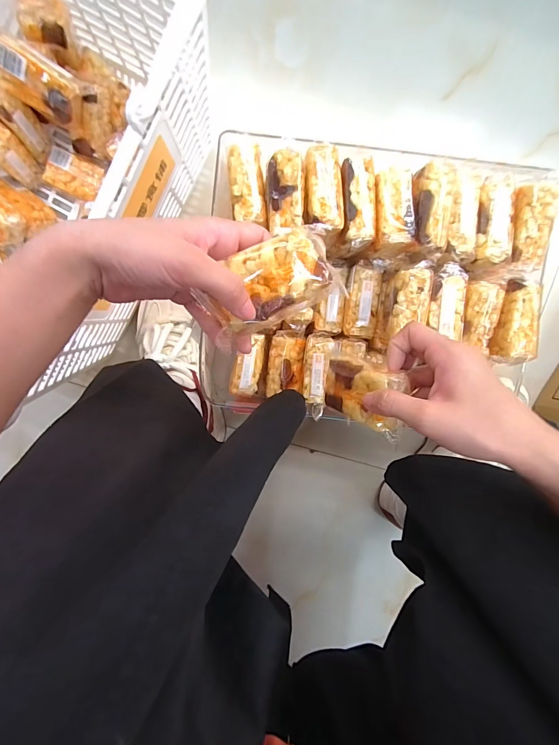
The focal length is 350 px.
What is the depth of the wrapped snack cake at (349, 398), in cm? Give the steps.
Opposite edges: (324, 390), (401, 426)
True span ≈ 7.1 cm
Apparent span = √((401 - 324)² + (426 - 390)²) = 85 px
Depth = focal length · true span / apparent span = 350 · 7.1 / 85 = 29.2 cm
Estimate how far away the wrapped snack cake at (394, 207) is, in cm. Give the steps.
Opposite edges: (393, 167), (395, 256)
True span ≈ 8.6 cm
Apparent span = √((395 - 393)² + (256 - 167)²) = 89 px
Depth = focal length · true span / apparent span = 350 · 8.6 / 89 = 33.8 cm
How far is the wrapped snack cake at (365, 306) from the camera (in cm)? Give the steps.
Opposite edges: (367, 264), (355, 338)
True span ≈ 8.4 cm
Apparent span = √((367 - 355)² + (338 - 264)²) = 75 px
Depth = focal length · true span / apparent span = 350 · 8.4 / 75 = 39.2 cm
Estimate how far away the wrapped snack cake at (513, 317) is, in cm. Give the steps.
Opposite edges: (518, 281), (511, 363)
True span ≈ 8.1 cm
Apparent span = √((518 - 511)² + (363 - 281)²) = 82 px
Depth = focal length · true span / apparent span = 350 · 8.1 / 82 = 34.6 cm
